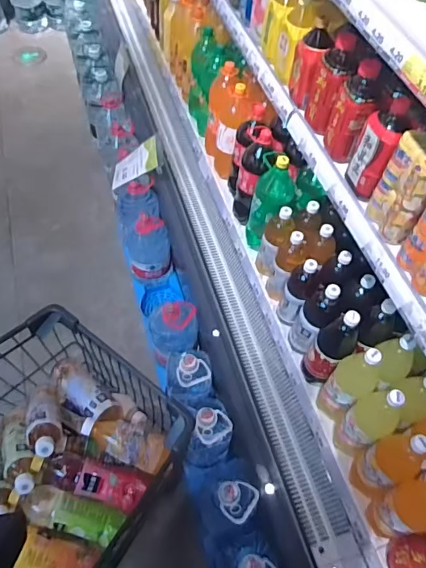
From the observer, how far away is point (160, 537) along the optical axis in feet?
4.067

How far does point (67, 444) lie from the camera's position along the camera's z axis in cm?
83.8

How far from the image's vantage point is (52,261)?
1806 mm

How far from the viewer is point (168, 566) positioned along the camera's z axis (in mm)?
1206

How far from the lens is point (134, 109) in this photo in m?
1.899

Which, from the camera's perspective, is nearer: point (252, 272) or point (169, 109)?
point (252, 272)

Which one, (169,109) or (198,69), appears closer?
(198,69)

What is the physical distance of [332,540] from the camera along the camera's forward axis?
101.6 centimetres

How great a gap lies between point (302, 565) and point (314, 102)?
1.065 meters

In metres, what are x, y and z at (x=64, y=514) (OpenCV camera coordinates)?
(-0.245, 0.381, 0.751)

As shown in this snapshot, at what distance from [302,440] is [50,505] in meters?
0.613

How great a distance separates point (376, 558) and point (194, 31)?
1576mm

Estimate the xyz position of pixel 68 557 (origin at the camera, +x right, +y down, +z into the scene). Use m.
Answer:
(-0.231, 0.438, 0.728)

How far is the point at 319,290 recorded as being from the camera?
1.070 m

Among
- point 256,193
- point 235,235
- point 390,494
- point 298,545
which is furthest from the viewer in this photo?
point 235,235

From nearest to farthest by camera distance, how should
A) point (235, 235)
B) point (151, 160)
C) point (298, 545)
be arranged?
point (298, 545) < point (235, 235) < point (151, 160)

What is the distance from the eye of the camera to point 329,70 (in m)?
0.954

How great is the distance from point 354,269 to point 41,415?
74.3cm

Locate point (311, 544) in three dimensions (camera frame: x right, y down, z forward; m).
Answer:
(0.223, 0.593, 1.034)

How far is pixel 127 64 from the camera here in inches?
74.41

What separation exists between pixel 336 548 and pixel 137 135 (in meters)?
1.569

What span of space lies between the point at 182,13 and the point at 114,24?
728 millimetres

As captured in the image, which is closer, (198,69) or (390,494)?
(390,494)
